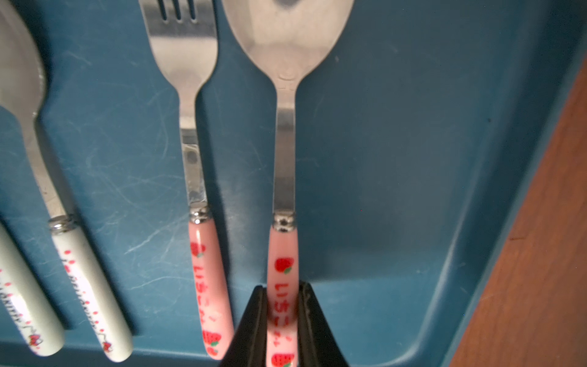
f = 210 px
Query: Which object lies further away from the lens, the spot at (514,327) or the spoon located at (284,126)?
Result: The spot at (514,327)
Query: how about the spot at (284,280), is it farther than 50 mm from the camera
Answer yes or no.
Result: Yes
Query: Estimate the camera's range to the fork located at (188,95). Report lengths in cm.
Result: 7.6 cm
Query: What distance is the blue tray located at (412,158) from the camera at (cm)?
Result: 8.4 cm
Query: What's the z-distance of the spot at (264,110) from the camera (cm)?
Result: 8.0 cm
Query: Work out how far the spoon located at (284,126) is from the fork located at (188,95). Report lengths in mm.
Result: 37 mm
